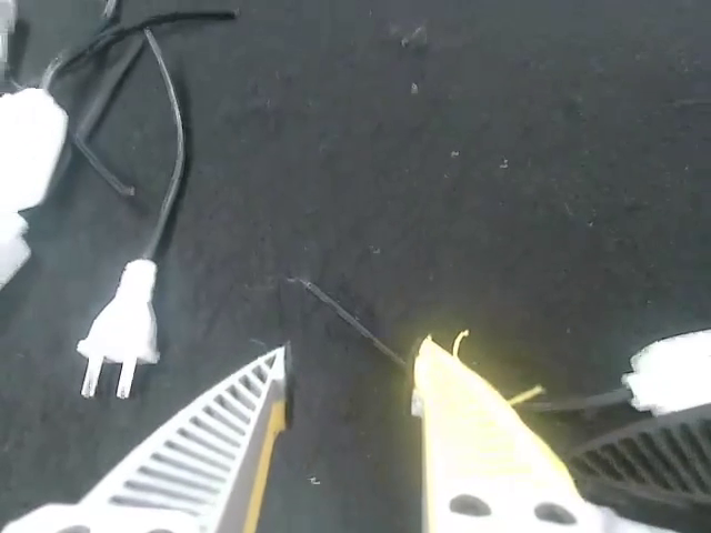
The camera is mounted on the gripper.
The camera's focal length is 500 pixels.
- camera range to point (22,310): 19.7 cm
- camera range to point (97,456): 17.4 cm
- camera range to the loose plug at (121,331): 18.4 cm
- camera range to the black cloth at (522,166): 22.4 cm
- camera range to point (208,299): 19.8 cm
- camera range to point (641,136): 23.1 cm
